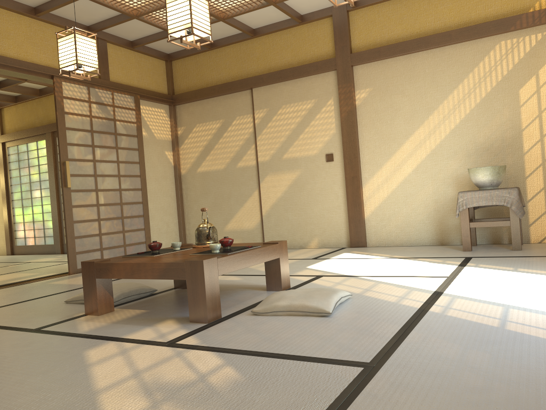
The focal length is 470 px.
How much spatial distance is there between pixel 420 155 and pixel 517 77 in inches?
49.7

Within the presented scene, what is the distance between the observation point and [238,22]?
6.07 m

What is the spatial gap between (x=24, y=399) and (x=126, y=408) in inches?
17.2

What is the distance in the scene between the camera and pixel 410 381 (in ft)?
5.23

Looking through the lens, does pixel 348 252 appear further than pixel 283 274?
Yes

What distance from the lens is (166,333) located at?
247 centimetres

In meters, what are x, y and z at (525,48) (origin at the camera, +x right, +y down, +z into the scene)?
(2.62, -1.63, 4.92)

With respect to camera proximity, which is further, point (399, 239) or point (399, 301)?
point (399, 239)

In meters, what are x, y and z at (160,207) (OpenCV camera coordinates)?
(-1.63, 0.04, 6.88)

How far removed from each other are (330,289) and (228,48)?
15.7 ft

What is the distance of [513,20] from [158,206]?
497 centimetres

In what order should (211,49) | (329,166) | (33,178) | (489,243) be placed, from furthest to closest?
(33,178), (211,49), (329,166), (489,243)

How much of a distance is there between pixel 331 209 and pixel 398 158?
1.05 meters

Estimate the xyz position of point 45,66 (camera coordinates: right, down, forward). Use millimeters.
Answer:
(-2552, -1553, 5307)

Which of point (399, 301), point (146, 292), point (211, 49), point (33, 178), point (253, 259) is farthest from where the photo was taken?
point (33, 178)

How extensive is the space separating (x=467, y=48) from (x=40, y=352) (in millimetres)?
4986

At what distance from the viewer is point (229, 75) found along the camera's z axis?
6710mm

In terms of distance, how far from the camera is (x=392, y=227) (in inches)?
223

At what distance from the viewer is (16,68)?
4994 millimetres

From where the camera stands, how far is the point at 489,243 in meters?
5.16

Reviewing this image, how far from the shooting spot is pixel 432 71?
5371 millimetres

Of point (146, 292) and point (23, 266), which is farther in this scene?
point (23, 266)

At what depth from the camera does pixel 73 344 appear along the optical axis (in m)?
2.39
